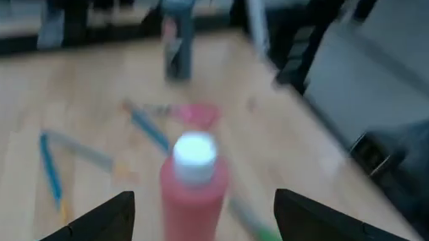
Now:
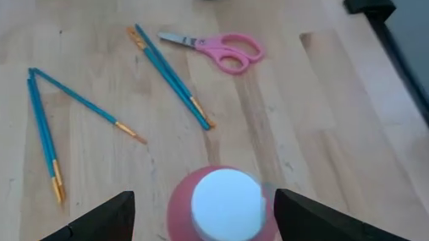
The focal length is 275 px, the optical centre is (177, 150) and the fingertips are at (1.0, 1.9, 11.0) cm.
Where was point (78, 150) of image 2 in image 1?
[81, 190]
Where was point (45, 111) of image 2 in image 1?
[54, 162]
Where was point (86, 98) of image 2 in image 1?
[88, 152]
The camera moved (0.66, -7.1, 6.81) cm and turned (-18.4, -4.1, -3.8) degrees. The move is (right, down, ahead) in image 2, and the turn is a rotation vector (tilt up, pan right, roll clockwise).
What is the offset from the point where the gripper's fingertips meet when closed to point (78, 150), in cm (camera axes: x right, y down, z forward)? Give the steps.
In image 1: (81, 190)
Lens distortion: small
Corrected for the turn = (81, 190) rotated by (18.4, 4.1, 3.8) degrees = (103, 95)
Shift in y = 95 - 150 = -55 px
Pixels from centre = 95 - 150 = -55 px
Depth = (focal length · move down - pixels from centre · move ahead) / shift = (275 · (-7.1) - (-55) · 6.81) / (-55) = (-1952.5 - (-374.55)) / (-55) = -1577.95 / (-55) = 28.7 cm
Right of the camera = (x - centre x) · depth / focal length = (78 - 177) · 28.7 / 275 = -10.3 cm
Down from the camera = (y - centre y) · depth / focal length = (150 - 150) · 28.7 / 275 = 0.0 cm
From the fingertips = (right, down, depth) - fingertips = (-10.3, 0.0, 28.7) - (1.0, 1.9, 11.0) = (-11.3, -1.9, 17.7) cm
Would the fingertips close on that exact spot? no
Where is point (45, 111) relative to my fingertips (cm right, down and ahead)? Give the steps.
In image 1: (54, 162)
Lens distortion: small
Corrected for the turn = (54, 162) rotated by (18.4, 4.1, 3.8) degrees = (75, 65)
Shift in y = 65 - 111 = -46 px
Pixels from centre = 65 - 150 = -85 px
Depth = (focal length · move down - pixels from centre · move ahead) / shift = (275 · (-7.1) - (-85) · 6.81) / (-46) = (-1952.5 - (-578.85)) / (-46) = -1373.65 / (-46) = 29.9 cm
Right of the camera = (x - centre x) · depth / focal length = (45 - 177) · 29.9 / 275 = -14.4 cm
Down from the camera = (y - centre y) · depth / focal length = (111 - 150) · 29.9 / 275 = -4.2 cm
From the fingertips = (right, down, depth) - fingertips = (-14.4, -4.2, 29.9) - (1.0, 1.9, 11.0) = (-15.4, -6.1, 18.9) cm
Would the fingertips close on that exact spot? no
